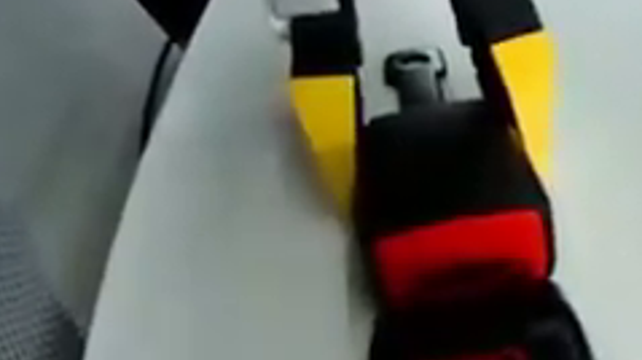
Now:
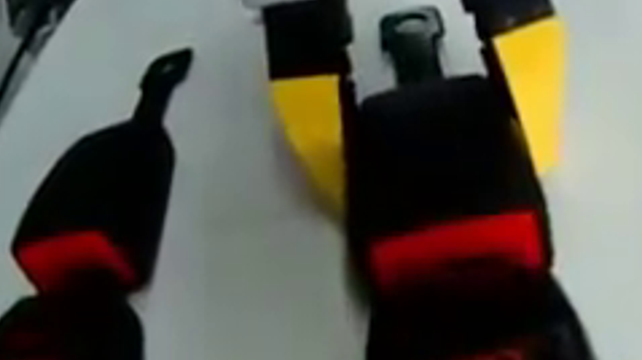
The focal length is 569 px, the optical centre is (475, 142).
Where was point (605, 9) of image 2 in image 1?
out of view
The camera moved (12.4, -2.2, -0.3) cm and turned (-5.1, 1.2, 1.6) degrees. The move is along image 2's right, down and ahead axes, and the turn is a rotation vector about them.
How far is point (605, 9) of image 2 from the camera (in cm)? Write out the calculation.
Same point in image 1: out of view, so can't triangulate
Depth by eye ≈ 25.9 cm
